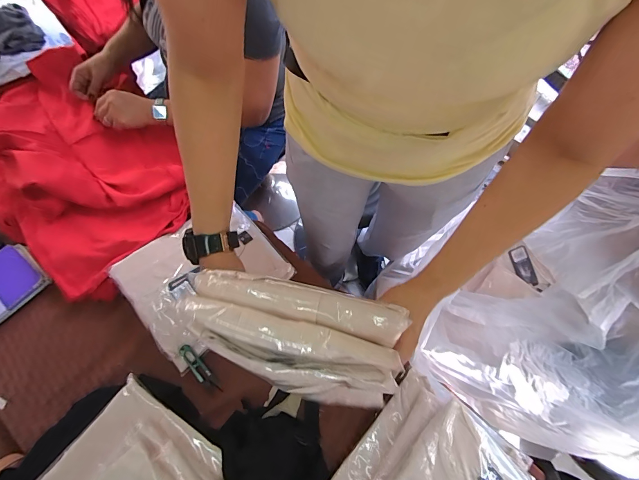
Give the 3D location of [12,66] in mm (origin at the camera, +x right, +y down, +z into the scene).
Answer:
(-679, -384, 724)

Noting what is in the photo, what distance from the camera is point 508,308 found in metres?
0.756

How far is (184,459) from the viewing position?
1.455 ft

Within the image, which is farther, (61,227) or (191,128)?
(61,227)

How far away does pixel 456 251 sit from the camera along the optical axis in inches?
15.11

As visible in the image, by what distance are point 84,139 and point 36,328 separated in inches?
15.35

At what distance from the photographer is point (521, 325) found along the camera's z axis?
2.379 ft

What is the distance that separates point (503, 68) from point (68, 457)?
26.99 inches

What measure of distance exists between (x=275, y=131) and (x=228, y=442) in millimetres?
724

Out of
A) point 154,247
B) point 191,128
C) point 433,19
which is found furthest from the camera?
point 154,247

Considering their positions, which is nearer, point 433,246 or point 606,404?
point 606,404

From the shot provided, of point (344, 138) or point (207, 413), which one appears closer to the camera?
point (344, 138)

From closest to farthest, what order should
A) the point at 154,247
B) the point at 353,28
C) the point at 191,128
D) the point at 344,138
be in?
the point at 353,28, the point at 191,128, the point at 344,138, the point at 154,247

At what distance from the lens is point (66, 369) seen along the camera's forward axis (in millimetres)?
580

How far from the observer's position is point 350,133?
0.456m

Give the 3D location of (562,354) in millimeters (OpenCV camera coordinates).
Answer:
(517, 243, 695)

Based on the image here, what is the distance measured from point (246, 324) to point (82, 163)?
0.603 m

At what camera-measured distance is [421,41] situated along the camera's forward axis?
0.243m

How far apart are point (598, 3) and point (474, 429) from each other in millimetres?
519

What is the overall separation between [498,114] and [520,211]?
14.7 cm

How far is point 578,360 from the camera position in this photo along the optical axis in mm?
691

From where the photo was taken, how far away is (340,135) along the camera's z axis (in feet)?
1.526

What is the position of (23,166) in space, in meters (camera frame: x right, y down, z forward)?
(-0.542, -0.133, 0.598)
